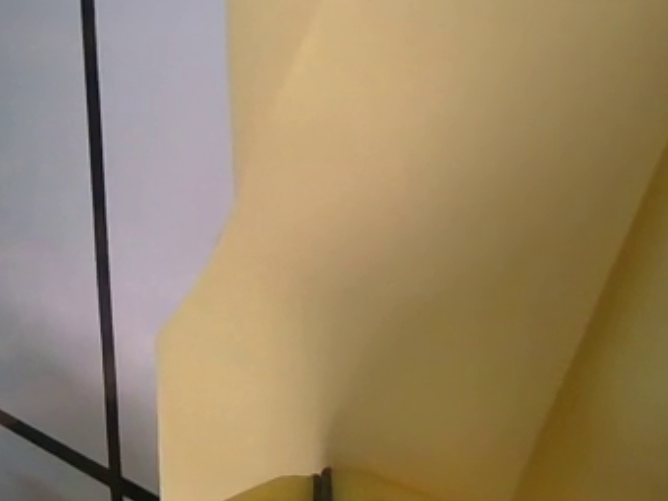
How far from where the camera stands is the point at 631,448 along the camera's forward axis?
8.4cm

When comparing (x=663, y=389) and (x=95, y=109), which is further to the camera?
(x=95, y=109)

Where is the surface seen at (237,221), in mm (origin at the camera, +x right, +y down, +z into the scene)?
(-13, -4, 104)

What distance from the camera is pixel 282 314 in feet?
0.331

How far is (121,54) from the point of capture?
0.408ft

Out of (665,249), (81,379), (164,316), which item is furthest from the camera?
(81,379)

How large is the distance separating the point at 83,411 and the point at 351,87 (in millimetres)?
95

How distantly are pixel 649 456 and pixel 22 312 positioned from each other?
125 mm

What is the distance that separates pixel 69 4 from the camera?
0.428 feet

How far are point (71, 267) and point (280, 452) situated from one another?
0.204 feet

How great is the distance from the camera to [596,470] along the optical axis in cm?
8.7

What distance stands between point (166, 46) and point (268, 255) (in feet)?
0.130

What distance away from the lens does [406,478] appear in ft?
0.307

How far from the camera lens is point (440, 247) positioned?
0.084 meters

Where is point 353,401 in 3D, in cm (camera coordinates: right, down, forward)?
(0.2, 1.8, 9.5)

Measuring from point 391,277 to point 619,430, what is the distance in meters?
0.029

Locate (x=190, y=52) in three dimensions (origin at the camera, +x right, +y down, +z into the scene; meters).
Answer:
(-0.021, -0.029, 0.114)

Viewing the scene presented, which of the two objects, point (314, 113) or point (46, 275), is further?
point (46, 275)

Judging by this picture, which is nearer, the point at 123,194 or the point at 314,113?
the point at 314,113

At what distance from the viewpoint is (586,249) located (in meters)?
0.078

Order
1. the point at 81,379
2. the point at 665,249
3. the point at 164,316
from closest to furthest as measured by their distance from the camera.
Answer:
the point at 665,249
the point at 164,316
the point at 81,379

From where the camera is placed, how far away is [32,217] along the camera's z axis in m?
0.150

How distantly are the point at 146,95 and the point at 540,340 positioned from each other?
73 millimetres
